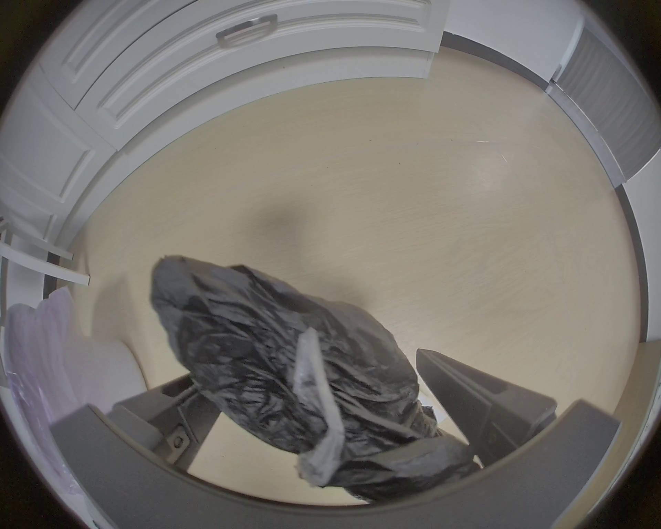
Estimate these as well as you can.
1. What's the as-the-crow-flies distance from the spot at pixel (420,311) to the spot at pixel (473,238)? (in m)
0.120 meters
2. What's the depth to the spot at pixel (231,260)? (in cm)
19.9 centimeters
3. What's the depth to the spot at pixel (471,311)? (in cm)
16.7 centimeters
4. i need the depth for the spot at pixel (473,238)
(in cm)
18.8 centimeters
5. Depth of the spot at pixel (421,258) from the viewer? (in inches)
7.3 inches
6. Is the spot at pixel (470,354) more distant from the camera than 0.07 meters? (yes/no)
yes
